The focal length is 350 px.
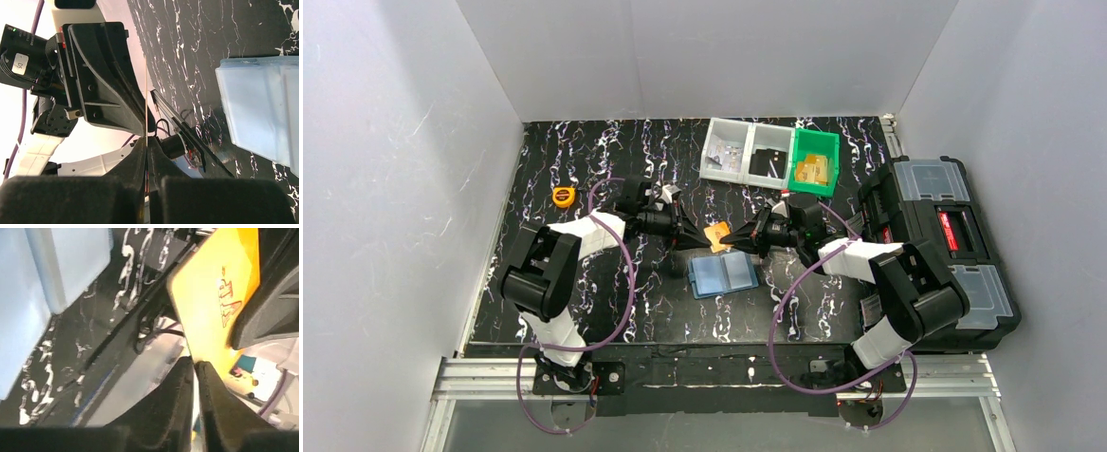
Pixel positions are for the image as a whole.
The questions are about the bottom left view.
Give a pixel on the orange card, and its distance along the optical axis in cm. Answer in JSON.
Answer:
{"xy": [210, 297], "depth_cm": 13.1}

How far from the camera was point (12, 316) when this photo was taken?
0.638 feet

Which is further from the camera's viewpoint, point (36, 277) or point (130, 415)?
point (36, 277)

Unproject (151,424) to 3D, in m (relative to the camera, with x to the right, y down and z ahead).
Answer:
(0.001, 0.019, 0.078)

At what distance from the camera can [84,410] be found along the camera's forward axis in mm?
460

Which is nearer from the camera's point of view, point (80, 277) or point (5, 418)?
point (80, 277)

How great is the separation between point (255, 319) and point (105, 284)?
192 mm

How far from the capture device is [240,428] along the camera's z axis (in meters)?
0.073

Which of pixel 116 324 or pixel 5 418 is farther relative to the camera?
pixel 116 324

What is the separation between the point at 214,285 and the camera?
129mm

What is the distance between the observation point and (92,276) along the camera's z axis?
0.257 metres

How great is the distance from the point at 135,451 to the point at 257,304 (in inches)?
5.06

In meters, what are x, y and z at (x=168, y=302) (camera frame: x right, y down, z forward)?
(0.031, -0.061, 0.559)

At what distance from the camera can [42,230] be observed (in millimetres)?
186

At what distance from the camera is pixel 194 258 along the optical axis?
11.3cm

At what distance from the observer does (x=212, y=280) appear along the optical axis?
12.7 cm

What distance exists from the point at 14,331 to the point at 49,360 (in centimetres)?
9.6

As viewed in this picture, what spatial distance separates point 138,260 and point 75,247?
0.157 meters
